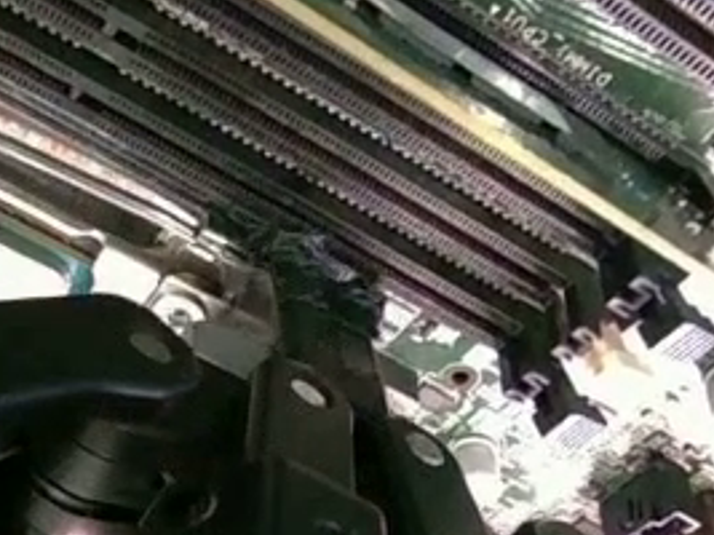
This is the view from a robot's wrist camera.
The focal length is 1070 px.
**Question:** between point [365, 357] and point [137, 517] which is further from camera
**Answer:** point [365, 357]

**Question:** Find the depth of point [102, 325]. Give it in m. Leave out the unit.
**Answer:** 0.111

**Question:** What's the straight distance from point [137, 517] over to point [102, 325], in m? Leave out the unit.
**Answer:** 0.021

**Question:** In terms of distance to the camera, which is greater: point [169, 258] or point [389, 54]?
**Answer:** point [169, 258]

